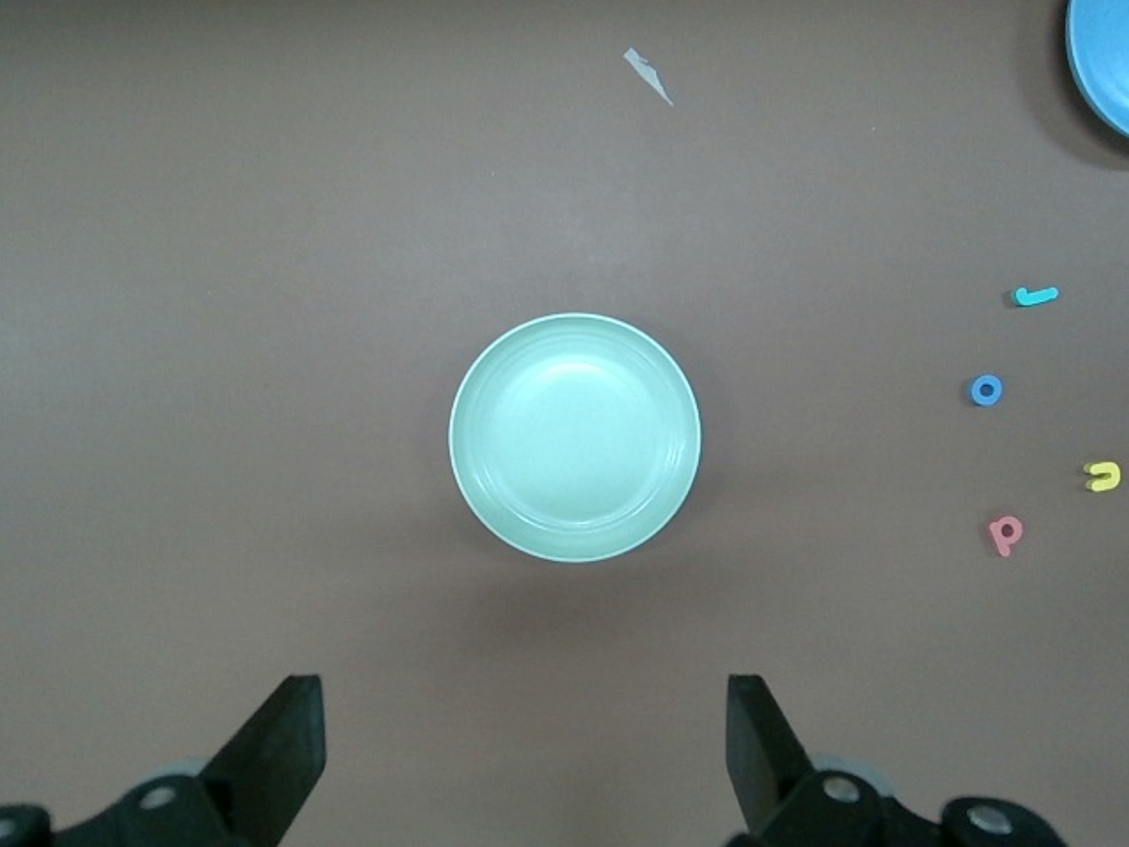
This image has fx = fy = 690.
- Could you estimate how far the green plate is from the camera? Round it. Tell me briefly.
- The camera is separated from the green plate by 55 centimeters.
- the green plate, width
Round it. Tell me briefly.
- The span of the green plate from edge to edge is 19 centimeters.
